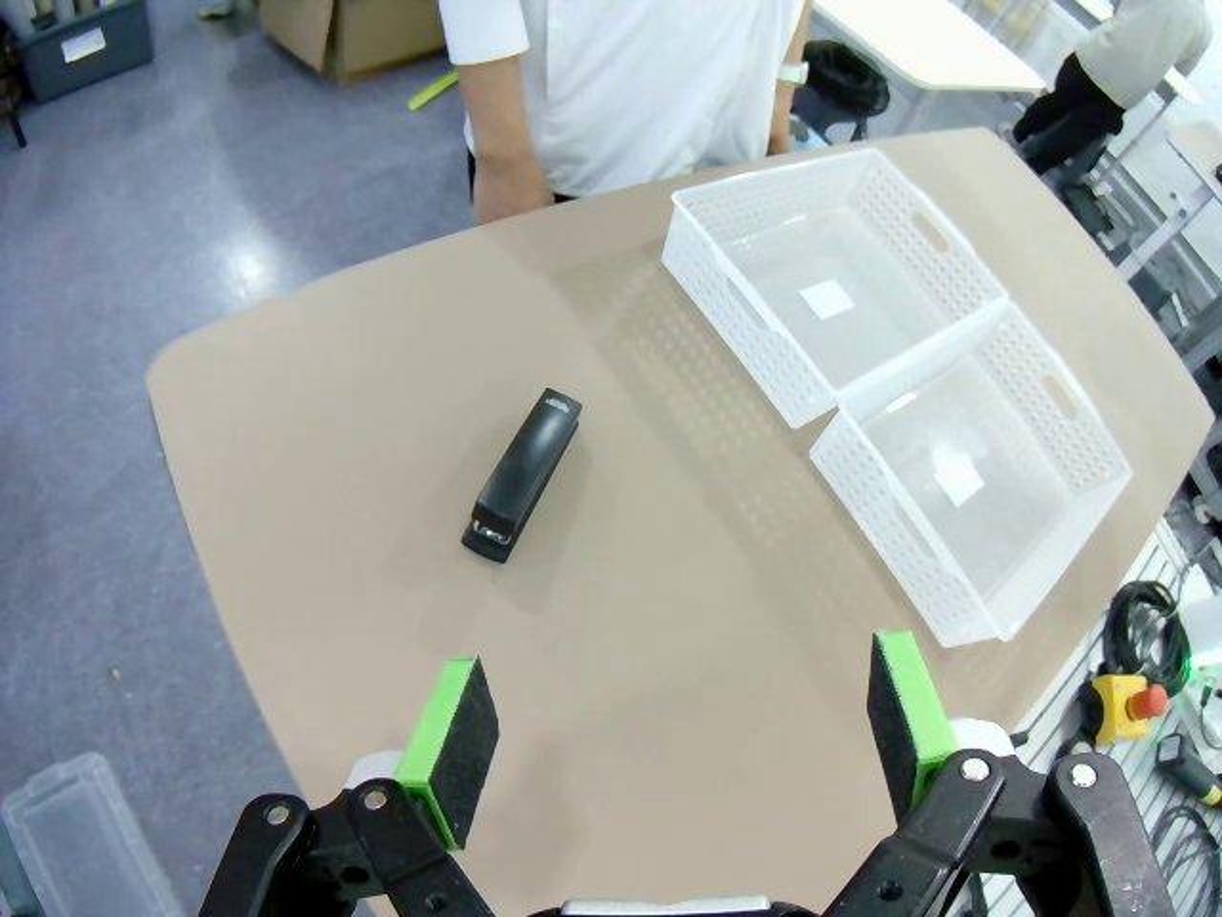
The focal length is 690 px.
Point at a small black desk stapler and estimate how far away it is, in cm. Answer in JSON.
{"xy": [524, 476], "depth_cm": 41.9}
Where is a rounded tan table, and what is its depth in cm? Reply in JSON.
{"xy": [323, 480], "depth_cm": 44.0}
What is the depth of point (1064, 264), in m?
0.800
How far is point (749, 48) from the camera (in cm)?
65.5
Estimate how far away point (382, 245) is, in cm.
166.1
